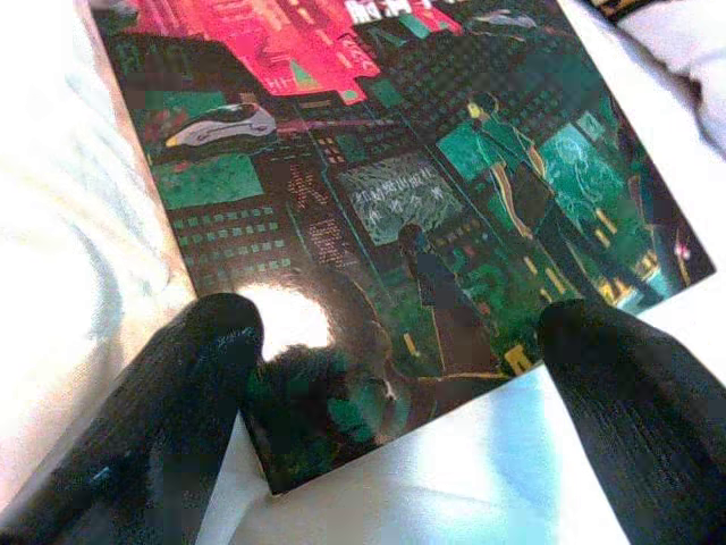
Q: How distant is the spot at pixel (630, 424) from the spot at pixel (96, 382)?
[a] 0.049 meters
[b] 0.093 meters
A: [b]
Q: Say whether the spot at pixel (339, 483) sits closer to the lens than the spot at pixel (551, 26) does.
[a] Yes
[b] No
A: [a]
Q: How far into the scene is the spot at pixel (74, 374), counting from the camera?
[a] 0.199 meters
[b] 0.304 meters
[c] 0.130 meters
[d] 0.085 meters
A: [d]
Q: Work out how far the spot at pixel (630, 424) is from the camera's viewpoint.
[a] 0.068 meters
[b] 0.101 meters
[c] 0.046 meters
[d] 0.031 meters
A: [a]
